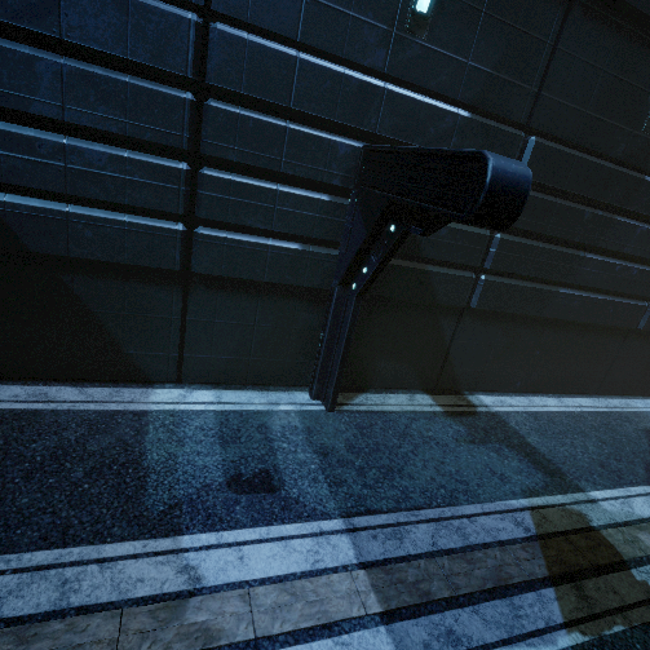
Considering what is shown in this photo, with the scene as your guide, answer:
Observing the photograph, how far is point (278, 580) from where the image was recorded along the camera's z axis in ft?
15.3

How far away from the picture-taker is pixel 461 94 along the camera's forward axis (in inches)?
302

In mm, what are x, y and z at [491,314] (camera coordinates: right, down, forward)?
(4046, -219, 9823)

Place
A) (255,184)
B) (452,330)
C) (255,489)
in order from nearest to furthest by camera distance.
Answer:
(255,489) → (255,184) → (452,330)

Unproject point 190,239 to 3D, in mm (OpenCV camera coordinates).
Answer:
(-2322, -1453, 7487)

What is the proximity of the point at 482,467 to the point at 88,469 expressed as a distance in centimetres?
655

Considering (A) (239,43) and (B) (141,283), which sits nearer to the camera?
(A) (239,43)

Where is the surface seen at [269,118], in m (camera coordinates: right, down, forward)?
(-0.85, -3.20, 6.78)

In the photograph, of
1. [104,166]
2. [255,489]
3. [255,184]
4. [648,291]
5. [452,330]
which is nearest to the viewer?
[255,489]

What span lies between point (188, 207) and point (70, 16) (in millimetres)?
2564

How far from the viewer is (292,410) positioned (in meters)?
8.15

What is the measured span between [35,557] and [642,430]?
13.2 metres

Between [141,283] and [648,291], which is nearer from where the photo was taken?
[141,283]

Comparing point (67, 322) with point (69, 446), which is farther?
point (67, 322)

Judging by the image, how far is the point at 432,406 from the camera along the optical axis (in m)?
9.48

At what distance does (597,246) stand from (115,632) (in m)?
11.4

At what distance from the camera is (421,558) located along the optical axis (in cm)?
532

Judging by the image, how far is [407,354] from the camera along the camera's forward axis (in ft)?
31.3

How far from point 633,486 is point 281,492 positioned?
23.9 feet

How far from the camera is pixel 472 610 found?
4.73m

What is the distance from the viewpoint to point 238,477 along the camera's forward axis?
6116 millimetres

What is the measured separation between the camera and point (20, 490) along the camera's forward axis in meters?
5.21

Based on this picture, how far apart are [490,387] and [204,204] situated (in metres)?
8.26
